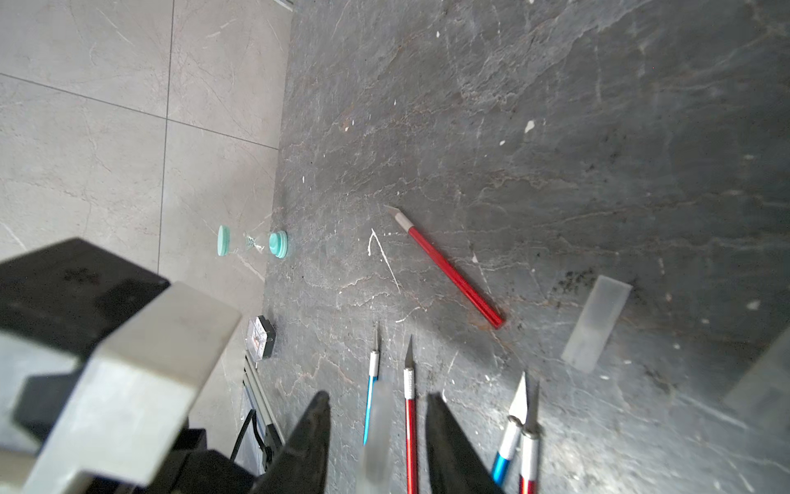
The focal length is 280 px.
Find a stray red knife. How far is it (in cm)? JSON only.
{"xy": [448, 267], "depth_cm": 19.0}
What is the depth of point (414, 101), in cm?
23.3
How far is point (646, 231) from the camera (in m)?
0.116
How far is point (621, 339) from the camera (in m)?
0.121
